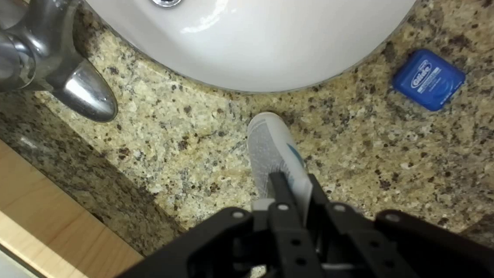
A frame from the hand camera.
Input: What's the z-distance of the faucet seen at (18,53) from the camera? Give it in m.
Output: I'd say 0.248 m.
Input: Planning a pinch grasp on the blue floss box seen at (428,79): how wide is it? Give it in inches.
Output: 1.9 in
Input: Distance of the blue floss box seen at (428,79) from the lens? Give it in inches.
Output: It's about 11.2 in away.
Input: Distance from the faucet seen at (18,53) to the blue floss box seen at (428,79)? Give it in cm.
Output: Best guess: 34.2 cm.
